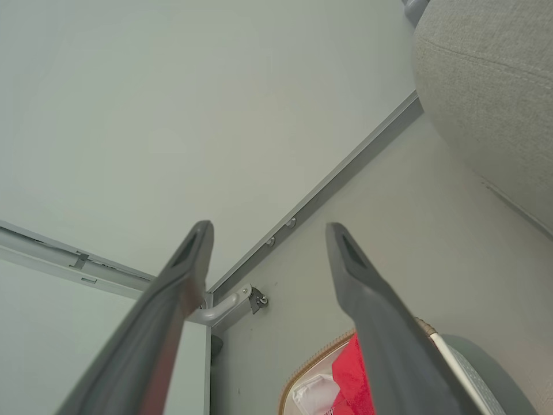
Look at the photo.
What's the depth of pixel 487,63 in this frame? Give it in cm. -> 23.4
Can you tell how far pixel 468,249 is from the camera? Give it in cm. -> 49.0
does pixel 467,344 exceed 68 cm in distance from the camera
Answer yes or no. -> no
depth of pixel 318,174
Give it in cm. -> 74.5
Depth of pixel 256,267 from the viewer? Give it in cm. -> 96.0
Compute the depth of pixel 297,214 in camera coordinates. Give it in cm. -> 90.9
